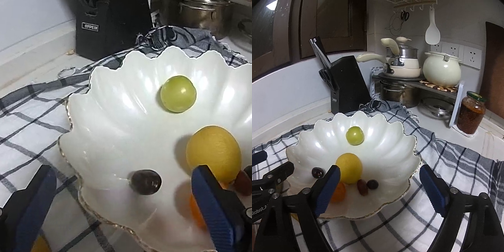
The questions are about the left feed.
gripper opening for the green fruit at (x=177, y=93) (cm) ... 5.1
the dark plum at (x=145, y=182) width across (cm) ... 3.1
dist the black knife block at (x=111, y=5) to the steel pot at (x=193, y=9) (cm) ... 20.5
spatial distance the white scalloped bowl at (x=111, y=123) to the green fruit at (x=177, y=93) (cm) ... 9.2
